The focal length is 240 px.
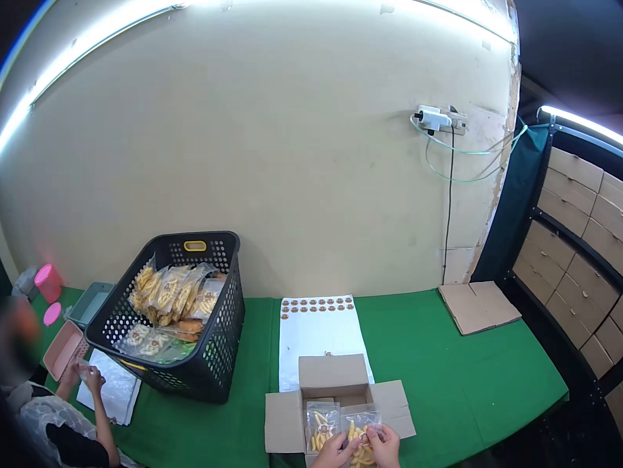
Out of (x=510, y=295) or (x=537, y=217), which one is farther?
(x=510, y=295)

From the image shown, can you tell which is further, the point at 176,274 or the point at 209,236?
the point at 209,236

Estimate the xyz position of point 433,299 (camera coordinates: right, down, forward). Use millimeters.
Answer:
(578, 314, 1002)

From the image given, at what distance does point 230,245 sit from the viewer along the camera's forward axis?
0.849 meters

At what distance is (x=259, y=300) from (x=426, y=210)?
79.4 centimetres

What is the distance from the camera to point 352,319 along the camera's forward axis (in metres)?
0.922

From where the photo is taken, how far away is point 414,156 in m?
0.739

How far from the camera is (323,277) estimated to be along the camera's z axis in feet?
3.262

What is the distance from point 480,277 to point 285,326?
1.044 meters

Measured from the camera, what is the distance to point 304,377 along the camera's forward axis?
57.5 cm

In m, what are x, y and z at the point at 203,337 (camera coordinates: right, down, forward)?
(-0.247, 0.226, 0.460)

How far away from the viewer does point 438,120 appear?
61.7cm

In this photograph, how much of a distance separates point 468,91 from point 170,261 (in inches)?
52.77

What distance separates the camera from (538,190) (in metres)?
0.724

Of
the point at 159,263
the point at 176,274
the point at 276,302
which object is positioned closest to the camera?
the point at 176,274

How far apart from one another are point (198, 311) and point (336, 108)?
2.643ft

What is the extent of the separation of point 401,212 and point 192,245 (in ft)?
2.728

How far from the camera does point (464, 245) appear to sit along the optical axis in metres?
0.965

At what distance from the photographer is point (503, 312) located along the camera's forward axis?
0.861 m

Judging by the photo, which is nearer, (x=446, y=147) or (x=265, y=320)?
(x=446, y=147)

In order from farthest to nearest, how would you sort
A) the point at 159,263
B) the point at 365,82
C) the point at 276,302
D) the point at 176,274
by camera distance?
the point at 276,302 > the point at 159,263 > the point at 176,274 > the point at 365,82

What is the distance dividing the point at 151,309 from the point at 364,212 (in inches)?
34.71

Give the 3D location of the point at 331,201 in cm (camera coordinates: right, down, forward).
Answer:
(7.2, -11.5, 84.8)
